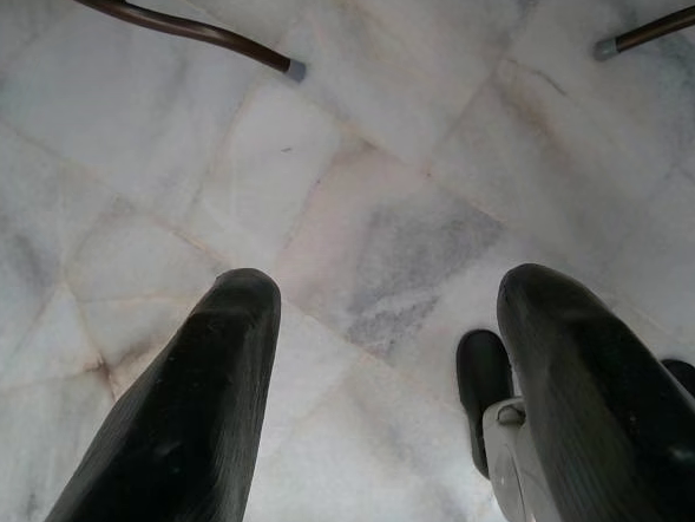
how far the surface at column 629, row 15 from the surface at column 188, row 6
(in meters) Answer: ~0.631 meters
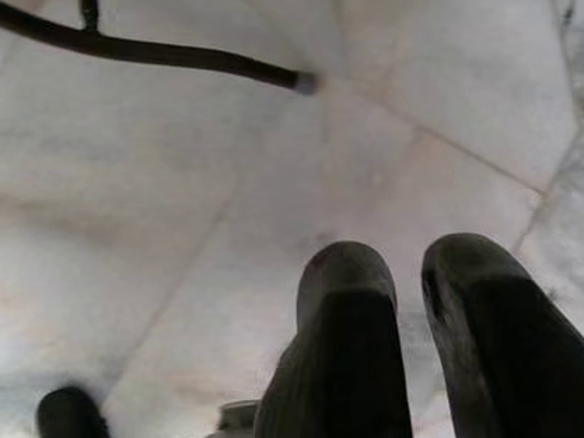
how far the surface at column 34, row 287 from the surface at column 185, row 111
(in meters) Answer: ~0.271 meters
